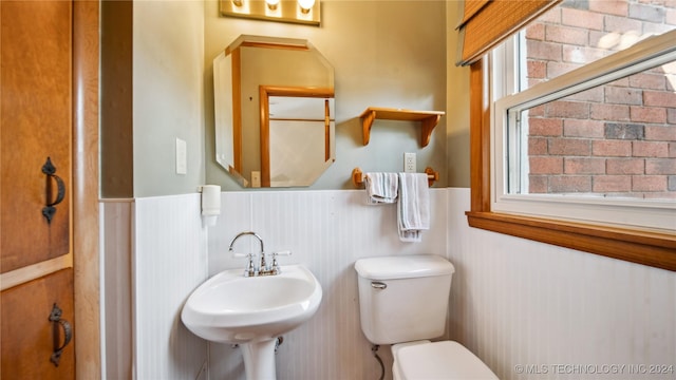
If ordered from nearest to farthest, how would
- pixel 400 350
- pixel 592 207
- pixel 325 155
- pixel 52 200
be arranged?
pixel 52 200
pixel 592 207
pixel 400 350
pixel 325 155

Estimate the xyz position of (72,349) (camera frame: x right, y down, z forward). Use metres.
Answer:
(-0.63, 0.38, 0.60)

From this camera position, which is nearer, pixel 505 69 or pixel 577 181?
pixel 577 181

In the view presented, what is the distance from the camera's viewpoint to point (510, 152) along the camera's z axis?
3.52 feet

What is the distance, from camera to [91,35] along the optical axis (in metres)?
0.61

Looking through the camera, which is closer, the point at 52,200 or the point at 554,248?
the point at 52,200

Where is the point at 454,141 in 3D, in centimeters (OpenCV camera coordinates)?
(62, -25, 132)

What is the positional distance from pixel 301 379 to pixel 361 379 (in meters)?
0.31

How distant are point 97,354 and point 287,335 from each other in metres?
0.77

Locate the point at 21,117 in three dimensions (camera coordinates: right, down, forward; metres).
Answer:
(-0.62, -0.14, 0.49)

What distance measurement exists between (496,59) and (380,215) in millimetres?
884

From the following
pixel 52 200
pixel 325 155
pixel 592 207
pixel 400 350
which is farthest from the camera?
pixel 325 155

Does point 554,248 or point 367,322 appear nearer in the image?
point 554,248

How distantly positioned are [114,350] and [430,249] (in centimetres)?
129

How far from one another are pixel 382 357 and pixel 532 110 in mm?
1352

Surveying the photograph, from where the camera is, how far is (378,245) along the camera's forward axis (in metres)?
1.30

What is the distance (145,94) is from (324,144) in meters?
0.74

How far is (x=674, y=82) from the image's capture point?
0.63 m

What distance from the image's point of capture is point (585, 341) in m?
0.74

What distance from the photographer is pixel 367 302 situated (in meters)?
1.16

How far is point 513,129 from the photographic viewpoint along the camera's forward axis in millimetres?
1066

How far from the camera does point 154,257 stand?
713 mm

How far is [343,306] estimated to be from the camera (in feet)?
4.17
